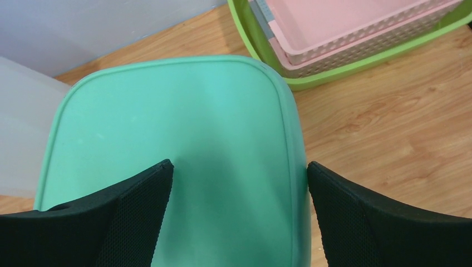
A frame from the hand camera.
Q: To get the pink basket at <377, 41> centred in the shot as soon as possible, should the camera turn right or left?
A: right
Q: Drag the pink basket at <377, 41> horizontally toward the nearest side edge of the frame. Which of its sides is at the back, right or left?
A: left
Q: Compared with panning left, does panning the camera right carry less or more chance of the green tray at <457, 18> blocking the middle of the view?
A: more
